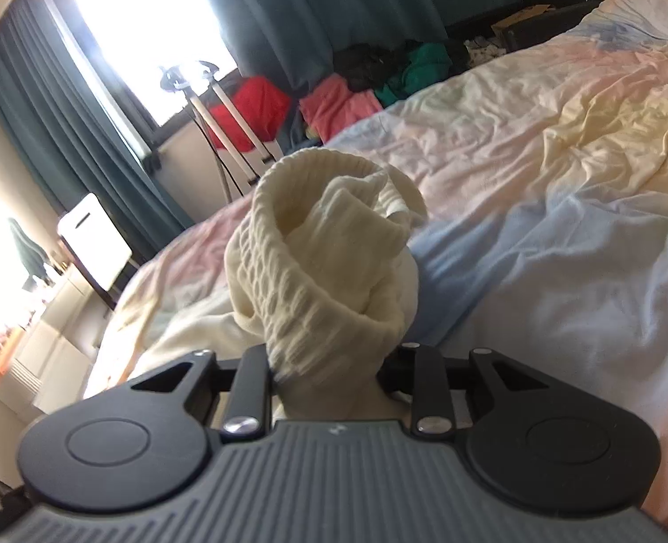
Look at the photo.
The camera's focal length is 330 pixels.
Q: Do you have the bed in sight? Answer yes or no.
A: Yes
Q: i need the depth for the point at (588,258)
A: 202 mm
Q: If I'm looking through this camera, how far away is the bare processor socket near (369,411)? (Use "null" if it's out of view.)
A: null
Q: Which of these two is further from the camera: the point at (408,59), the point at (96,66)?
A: The point at (96,66)
